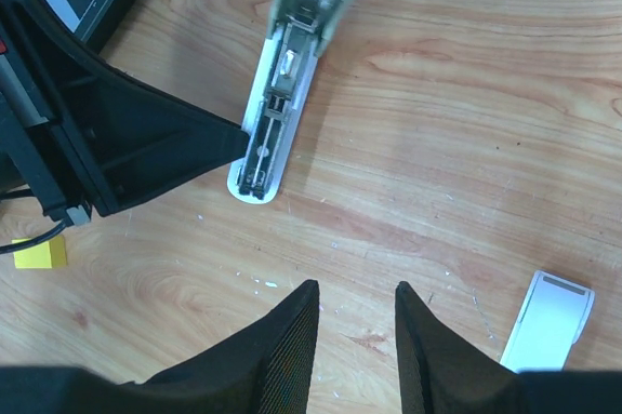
Operator: teleop check: sideways distance from claw to the small yellow block near [45, 256]? A rough figure will do. Reply in plain English.
Robot: Best guess: 26 centimetres to the left.
Operator: Determine if the end effector, advanced 8 centimetres along its pointing direction, would still be short of the small yellow block near [45, 256]. Return a boolean.
Robot: true
